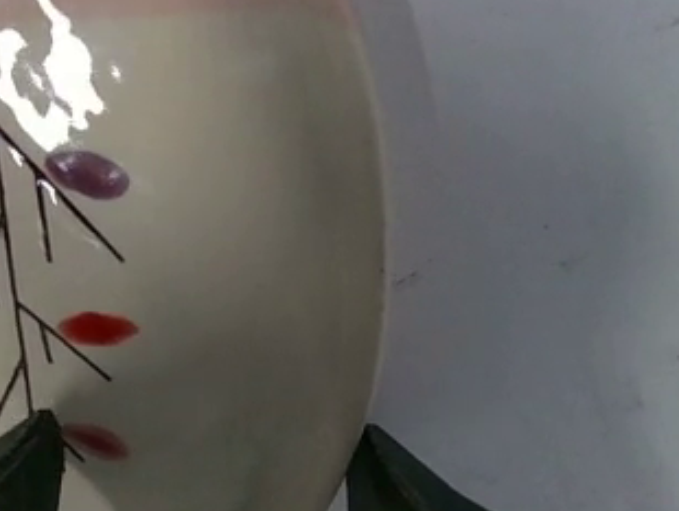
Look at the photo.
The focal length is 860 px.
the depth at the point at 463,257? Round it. 14 cm
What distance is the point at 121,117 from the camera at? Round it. 13 cm
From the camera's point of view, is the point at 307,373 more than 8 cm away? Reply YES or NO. YES
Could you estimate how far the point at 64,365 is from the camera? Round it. 14 cm
